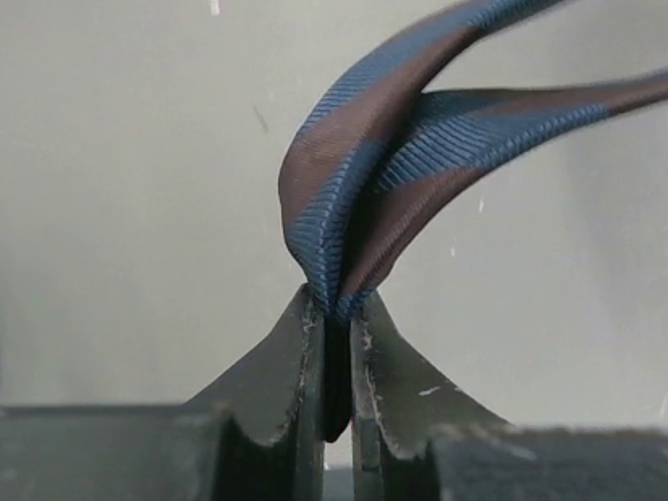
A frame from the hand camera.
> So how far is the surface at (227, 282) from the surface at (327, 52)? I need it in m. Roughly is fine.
Approx. 0.12 m.
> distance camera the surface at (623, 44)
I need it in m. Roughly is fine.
Approx. 0.25 m.
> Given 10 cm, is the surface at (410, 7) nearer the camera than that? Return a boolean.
False
